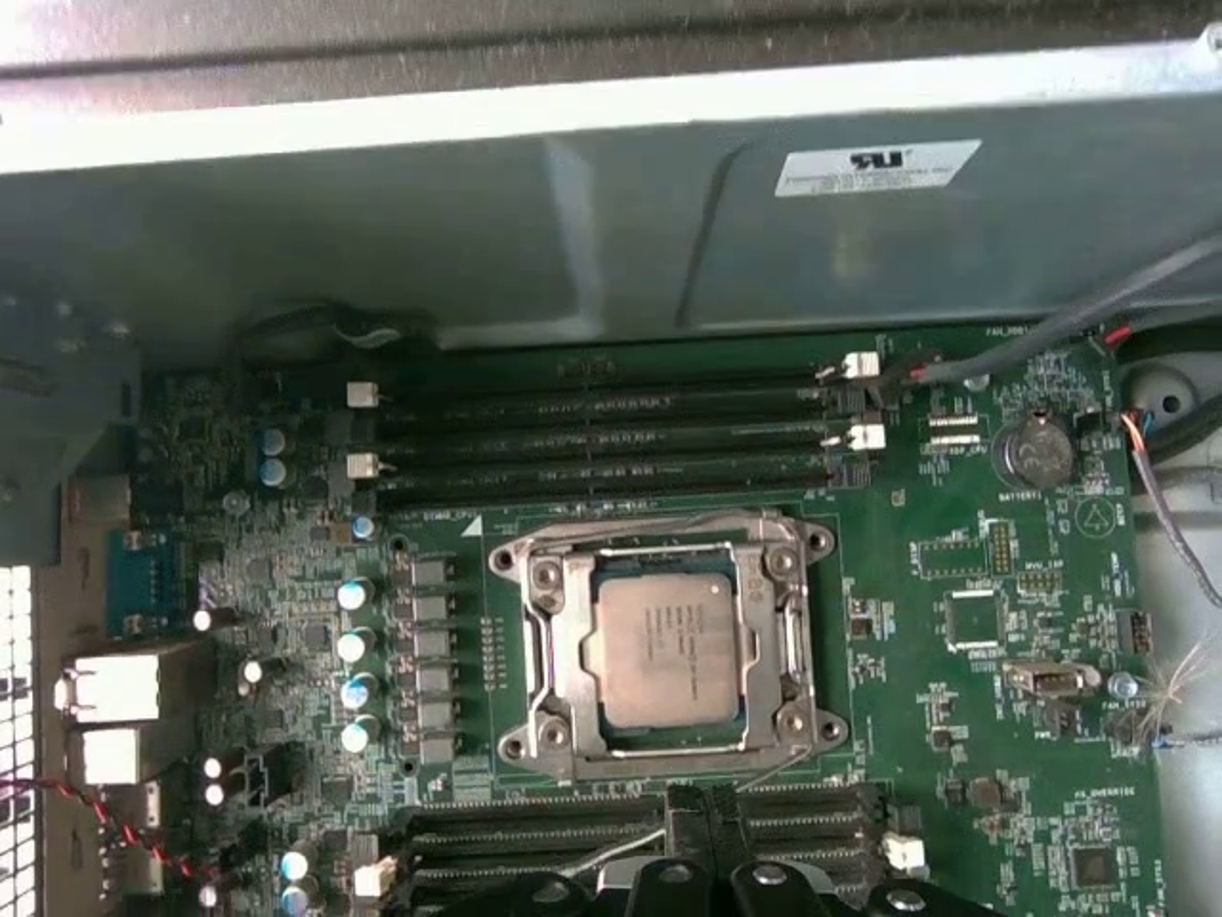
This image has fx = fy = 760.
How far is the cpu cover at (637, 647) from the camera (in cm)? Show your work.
True size ≈ 8.3 cm
Opposite edges: (526, 653), (810, 639)
Size in the image = √((810 - 526)² + (653 - 639)²) = 284 px
Depth = focal length × true size / size in the image = 760 × 8.3 / 284 = 22.2 cm
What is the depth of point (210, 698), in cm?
22.6
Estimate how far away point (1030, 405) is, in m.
0.229
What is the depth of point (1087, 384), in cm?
22.9
